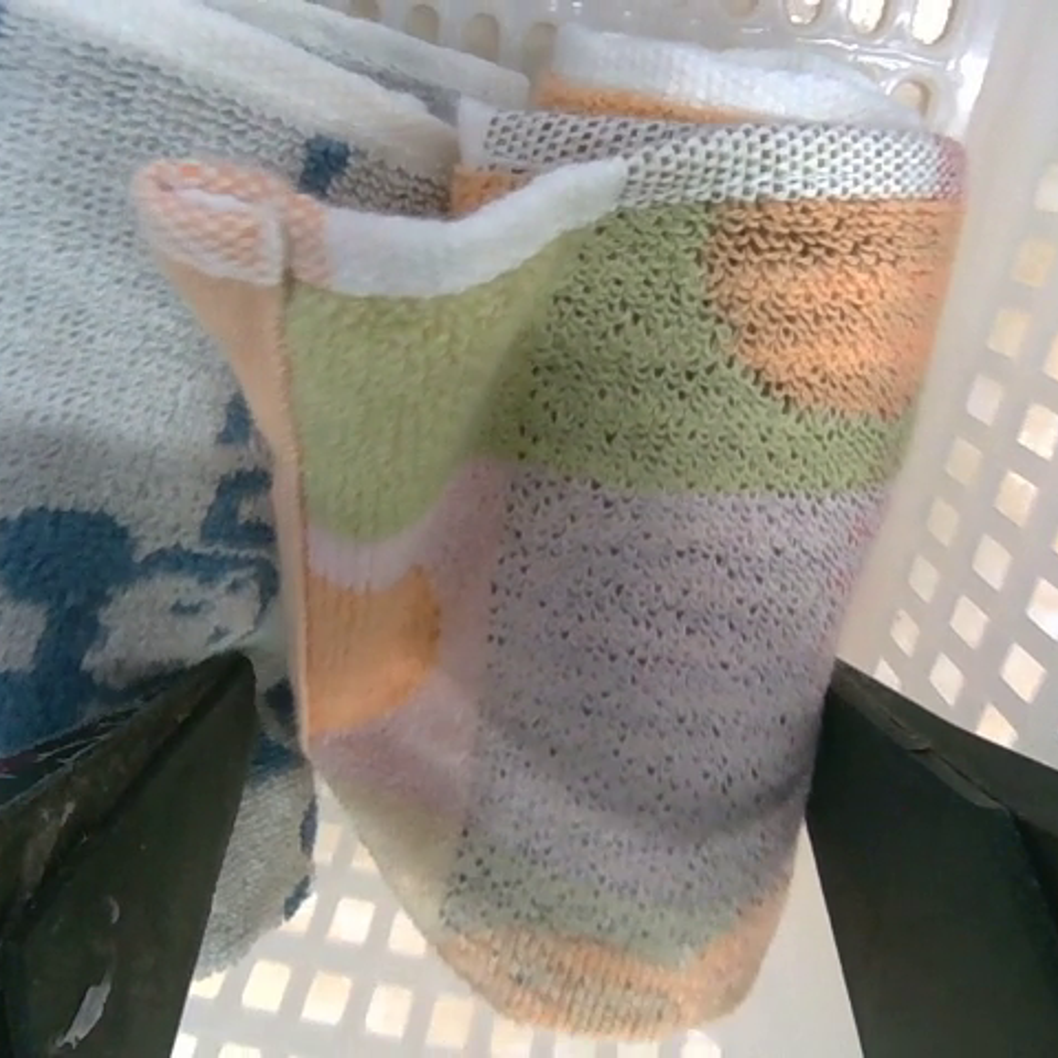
Please work out how wide the towel at <578, 380> is. In metres, please. Reply in plain English.
=> Probably around 0.074m.
